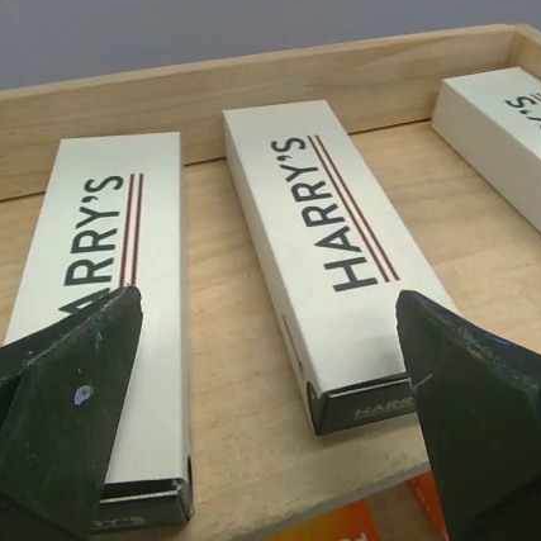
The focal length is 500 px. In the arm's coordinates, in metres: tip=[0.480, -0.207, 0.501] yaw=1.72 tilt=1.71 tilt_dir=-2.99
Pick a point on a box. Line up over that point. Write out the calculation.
Box: pixel (337, 250)
Going straight down, the gripper lands at: (261, 391)
Error right in the image ~ 0.027 m
Error up in the image ~ 0.038 m
Image right, in the arm's axes = (cos(yaw), sin(yaw)) = (cos(1.72), sin(1.72)) = (-0.149, 0.989)
Image up, in the arm's axes = (-sin(yaw), cos(yaw)) = (-0.989, -0.149)
Move = error right * image right + error up * image up = 0.027 * (-0.149, 0.989) + 0.038 * (-0.989, -0.149) = (-0.042, 0.021) m
Target = tip + move = (0.480, -0.207) + (-0.042, 0.021) = (0.438, -0.186) m
Distance to move = sqrt((-0.042)**2 + 0.021**2) = 0.047 m
Lined up already (within 0.02 m)? 0.047 >= 0.02, so no
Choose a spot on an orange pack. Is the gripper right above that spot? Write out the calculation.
Orange pack: pixel (349, 522)
Going straight down, the gripper lands at: (261, 391)
Error right in the image ~ 0.065 m
Error up in the image ~ 0.018 m (measured parallel to the ground, though from here the point appears below the landing spot)
Image right, in the arm's axes = (cos(yaw), sin(yaw)) = (cos(1.72), sin(1.72)) = (-0.149, 0.989)
Image up, in the arm's axes = (-sin(yaw), cos(yaw)) = (-0.989, -0.149)
Move = error right * image right + error up * image up = 0.065 * (-0.149, 0.989) + 0.018 * (-0.989, -0.149) = (-0.027, 0.062) m
Target = tip + move = (0.480, -0.207) + (-0.027, 0.062) = (0.453, -0.145) m
Distance to move = sqrt((-0.027)**2 + 0.062**2) = 0.068 m
Lined up (within 0.02 m)? 0.068 >= 0.02, so no
